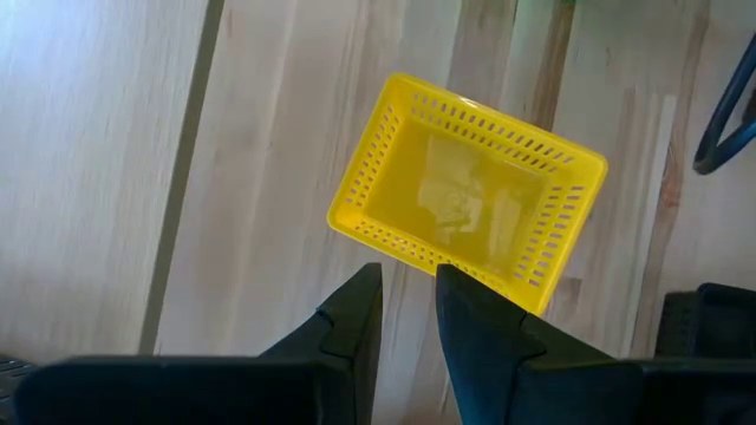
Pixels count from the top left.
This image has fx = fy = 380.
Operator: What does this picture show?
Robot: A robot or hand-held gripper's dark fingers are above a wooden surface with an empty yellow plastic basket on it.
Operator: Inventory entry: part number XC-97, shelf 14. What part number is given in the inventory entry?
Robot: The part number is XC-97.
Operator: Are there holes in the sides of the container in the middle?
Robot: Yes, its sides have rows of small holes.
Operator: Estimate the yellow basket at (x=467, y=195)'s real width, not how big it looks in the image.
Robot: Probably around 15.2 centimeters.
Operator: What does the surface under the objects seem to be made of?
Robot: Wood, or a wood-look material
